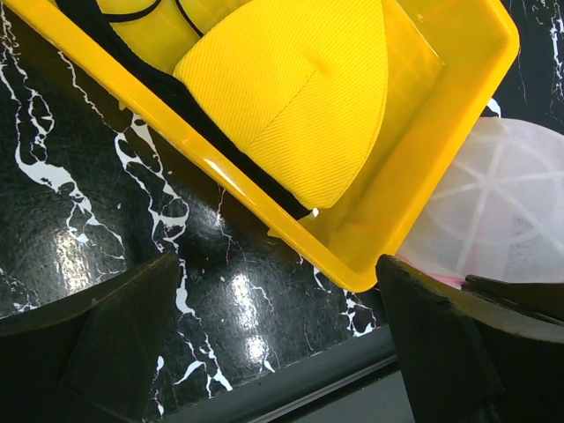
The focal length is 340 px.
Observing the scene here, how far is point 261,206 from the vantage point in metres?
0.189

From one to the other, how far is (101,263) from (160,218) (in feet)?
0.152

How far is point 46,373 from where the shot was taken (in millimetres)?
66

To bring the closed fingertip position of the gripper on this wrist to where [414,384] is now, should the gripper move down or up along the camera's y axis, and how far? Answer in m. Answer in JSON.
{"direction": "down", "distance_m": 0.033}

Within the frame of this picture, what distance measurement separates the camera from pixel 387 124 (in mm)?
294

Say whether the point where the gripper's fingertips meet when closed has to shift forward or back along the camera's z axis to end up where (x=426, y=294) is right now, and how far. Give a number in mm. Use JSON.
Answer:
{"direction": "back", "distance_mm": 52}

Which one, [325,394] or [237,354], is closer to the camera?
[237,354]

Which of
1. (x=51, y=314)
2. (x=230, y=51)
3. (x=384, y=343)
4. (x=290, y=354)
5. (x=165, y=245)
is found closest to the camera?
(x=51, y=314)

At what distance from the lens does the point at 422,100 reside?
1.008 feet

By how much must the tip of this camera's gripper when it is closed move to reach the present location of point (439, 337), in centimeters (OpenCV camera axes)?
(4.3, 1.3, -6.0)

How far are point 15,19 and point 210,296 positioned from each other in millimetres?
207

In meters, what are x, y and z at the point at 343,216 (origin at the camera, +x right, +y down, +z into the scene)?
(0.049, 0.001, 0.279)

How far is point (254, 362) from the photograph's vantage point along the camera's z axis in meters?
0.256

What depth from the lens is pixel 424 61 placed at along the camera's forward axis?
1.009 ft

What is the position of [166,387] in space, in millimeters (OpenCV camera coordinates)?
(-80, 118, 234)

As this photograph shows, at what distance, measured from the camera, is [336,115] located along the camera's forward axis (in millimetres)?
224

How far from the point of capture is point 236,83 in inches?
8.11

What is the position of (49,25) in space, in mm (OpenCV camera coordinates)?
(-101, -82, 148)

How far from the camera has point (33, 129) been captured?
204 millimetres

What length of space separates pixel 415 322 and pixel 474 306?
23 mm

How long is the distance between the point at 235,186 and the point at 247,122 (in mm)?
49

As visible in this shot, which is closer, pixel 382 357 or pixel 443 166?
pixel 443 166

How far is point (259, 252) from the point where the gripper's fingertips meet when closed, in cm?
10.9

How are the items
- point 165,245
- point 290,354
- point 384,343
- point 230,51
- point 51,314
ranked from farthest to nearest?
point 384,343, point 290,354, point 165,245, point 230,51, point 51,314

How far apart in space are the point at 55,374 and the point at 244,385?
210 mm

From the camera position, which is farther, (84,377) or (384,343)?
(384,343)

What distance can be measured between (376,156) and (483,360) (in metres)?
0.238
